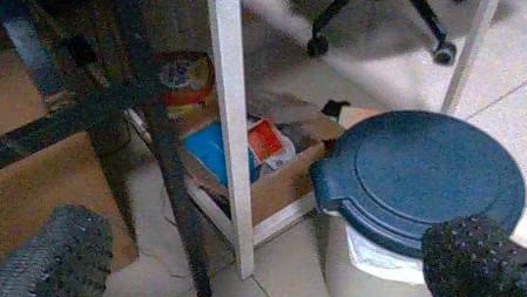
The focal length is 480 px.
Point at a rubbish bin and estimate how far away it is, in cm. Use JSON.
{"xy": [418, 180], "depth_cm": 64.3}
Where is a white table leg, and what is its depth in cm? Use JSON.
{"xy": [227, 92], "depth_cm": 59.7}
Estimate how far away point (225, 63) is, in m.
0.57
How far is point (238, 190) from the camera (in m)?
0.74
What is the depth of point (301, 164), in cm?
92.2
